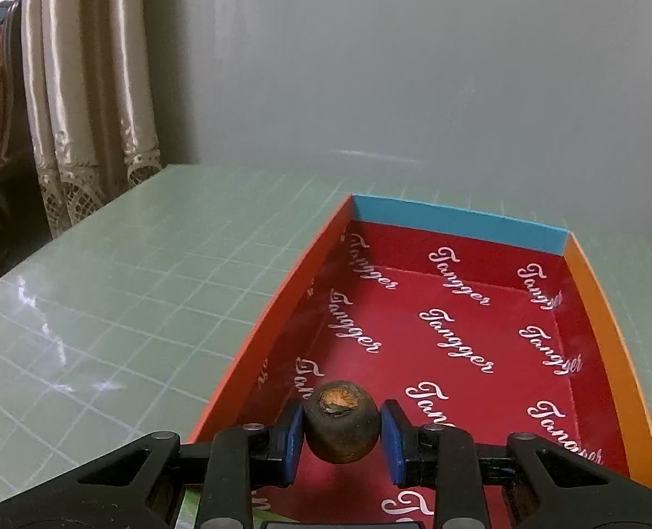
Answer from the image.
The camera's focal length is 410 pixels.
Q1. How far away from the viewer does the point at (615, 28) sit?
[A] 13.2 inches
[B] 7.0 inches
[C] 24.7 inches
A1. [A] 13.2 inches

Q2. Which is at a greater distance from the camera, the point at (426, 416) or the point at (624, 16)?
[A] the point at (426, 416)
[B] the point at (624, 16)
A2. [B] the point at (624, 16)

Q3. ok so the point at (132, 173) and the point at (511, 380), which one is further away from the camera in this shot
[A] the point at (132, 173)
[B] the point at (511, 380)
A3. [A] the point at (132, 173)

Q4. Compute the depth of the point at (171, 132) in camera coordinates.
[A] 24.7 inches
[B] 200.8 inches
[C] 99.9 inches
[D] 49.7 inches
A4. [A] 24.7 inches

